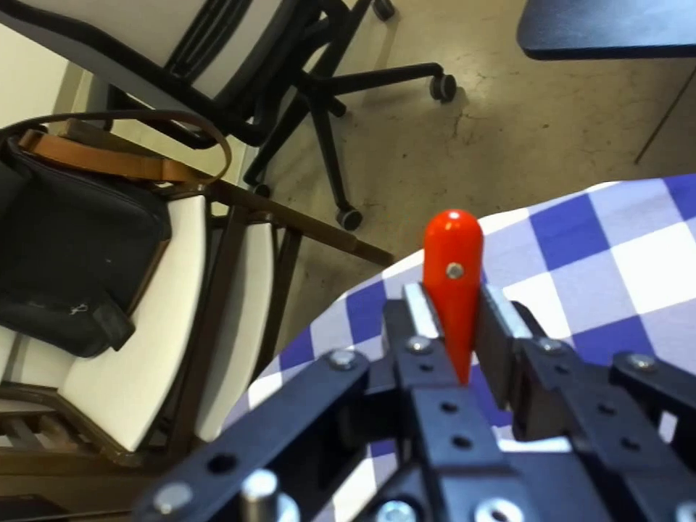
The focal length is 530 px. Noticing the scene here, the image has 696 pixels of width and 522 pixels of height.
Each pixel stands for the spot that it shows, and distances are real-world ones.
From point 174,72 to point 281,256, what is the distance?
430mm

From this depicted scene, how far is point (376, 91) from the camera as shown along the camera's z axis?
158.3 cm

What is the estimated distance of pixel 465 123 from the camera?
136.1 centimetres

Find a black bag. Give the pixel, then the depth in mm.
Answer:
(48, 239), 912 mm

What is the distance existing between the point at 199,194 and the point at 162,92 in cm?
30.6

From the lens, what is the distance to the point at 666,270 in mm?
313

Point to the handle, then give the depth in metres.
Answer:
[453, 249], 0.156 metres

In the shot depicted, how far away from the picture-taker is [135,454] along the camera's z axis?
802mm

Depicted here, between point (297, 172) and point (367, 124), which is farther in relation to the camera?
point (297, 172)

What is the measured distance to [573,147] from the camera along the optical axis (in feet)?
3.84

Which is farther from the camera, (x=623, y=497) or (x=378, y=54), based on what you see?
(x=378, y=54)

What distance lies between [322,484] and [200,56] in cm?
112.0

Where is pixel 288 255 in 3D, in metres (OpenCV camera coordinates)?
(-0.124, -0.011, 1.105)

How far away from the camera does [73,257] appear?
3.062ft

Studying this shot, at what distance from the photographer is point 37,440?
858 mm

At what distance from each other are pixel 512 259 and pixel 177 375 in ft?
2.07

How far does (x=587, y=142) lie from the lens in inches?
45.38

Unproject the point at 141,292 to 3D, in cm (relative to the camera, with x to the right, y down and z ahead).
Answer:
(-37.8, 5.8, 97.7)

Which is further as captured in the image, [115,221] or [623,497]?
[115,221]
